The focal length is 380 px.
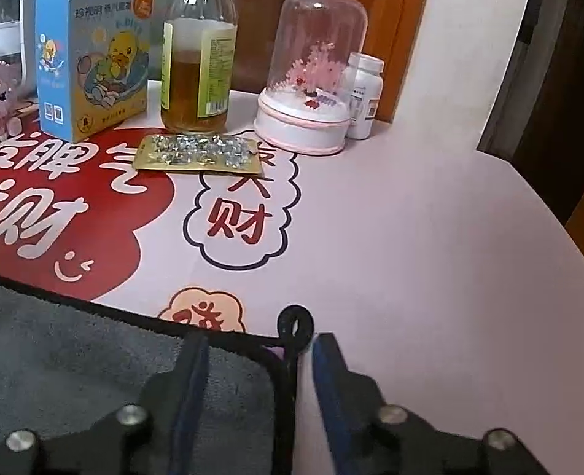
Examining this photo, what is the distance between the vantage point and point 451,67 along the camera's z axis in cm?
49.0

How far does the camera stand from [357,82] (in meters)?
0.403

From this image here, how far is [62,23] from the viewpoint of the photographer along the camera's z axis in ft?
0.815

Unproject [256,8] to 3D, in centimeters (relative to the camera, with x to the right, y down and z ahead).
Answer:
(-4.7, -35.0, 49.8)

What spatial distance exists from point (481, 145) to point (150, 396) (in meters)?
0.642

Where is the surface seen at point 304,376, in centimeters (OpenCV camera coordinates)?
(0.7, 7.2, 18.6)

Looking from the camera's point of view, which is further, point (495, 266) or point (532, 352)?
point (495, 266)

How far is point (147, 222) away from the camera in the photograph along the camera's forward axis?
0.257 m

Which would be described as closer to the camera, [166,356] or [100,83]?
[166,356]

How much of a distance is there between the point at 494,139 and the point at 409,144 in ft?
9.438

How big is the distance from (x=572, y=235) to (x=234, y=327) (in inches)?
84.24

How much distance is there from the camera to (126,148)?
33.6 cm

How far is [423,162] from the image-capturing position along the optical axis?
44.8 cm

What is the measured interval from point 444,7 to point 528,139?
281.4 centimetres

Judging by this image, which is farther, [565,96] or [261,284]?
[565,96]

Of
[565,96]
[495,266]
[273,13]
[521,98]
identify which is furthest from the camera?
[521,98]

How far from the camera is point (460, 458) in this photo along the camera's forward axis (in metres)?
0.068

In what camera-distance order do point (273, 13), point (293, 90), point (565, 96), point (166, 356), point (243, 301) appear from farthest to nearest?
point (565, 96)
point (273, 13)
point (293, 90)
point (243, 301)
point (166, 356)

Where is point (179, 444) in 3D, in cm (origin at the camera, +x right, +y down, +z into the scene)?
(-2.5, 4.7, 7.2)

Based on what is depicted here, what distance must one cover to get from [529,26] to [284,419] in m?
3.257

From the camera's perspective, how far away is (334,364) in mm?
101

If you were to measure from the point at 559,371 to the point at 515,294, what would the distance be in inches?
3.20

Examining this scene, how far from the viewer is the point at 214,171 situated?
329 mm
